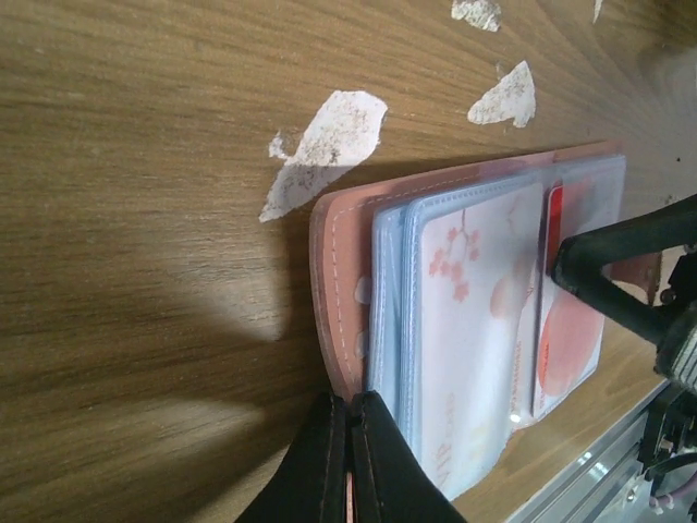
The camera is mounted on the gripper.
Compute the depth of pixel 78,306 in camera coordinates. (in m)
0.063m
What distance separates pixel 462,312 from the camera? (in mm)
106mm
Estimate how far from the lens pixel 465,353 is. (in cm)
11.2cm
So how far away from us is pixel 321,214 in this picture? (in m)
0.081m
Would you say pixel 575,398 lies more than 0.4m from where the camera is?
nope
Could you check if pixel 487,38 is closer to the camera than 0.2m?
yep
